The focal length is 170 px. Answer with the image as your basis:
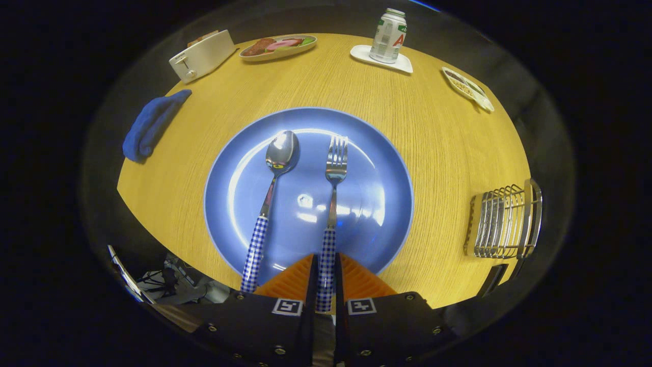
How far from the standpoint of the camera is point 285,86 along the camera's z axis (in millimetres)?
211

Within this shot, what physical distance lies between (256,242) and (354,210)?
93mm

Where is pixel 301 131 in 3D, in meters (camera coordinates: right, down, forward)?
(-0.030, -0.074, 0.170)

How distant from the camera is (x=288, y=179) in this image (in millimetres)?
160

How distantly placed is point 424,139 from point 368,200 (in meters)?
0.13

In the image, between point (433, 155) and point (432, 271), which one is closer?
point (432, 271)

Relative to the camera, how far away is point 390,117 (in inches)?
7.76

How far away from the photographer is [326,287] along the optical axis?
0.363 feet

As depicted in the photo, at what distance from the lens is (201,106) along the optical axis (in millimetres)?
208

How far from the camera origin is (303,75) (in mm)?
221

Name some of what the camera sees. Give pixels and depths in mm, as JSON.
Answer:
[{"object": "steel fork", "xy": [333, 199], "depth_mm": 155}, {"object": "round blue plate", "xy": [387, 168], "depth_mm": 156}, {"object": "wooden bench", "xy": [438, 132], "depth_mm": 196}]

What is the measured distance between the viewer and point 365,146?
166 millimetres

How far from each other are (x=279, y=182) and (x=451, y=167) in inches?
8.46

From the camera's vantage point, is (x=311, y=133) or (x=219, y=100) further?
(x=219, y=100)

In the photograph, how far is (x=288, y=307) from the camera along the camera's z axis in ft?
0.20

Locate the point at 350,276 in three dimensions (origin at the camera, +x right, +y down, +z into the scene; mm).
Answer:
(15, 70, 103)

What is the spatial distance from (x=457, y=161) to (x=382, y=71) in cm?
23.9

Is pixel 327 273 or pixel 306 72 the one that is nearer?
pixel 327 273
